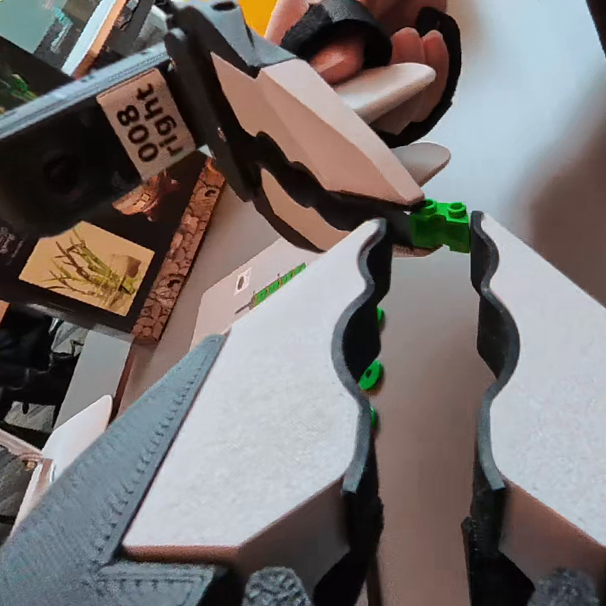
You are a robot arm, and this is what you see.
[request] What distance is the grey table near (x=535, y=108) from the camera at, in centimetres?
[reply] 27.0 cm
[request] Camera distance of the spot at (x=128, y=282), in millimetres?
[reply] 560 mm
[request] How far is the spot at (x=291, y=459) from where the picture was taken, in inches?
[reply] 3.0 in
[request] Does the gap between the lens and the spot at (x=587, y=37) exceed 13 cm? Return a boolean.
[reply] True
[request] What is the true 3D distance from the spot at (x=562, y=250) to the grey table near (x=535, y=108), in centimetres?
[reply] 9.2 cm
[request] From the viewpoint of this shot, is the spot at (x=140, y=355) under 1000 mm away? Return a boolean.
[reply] True
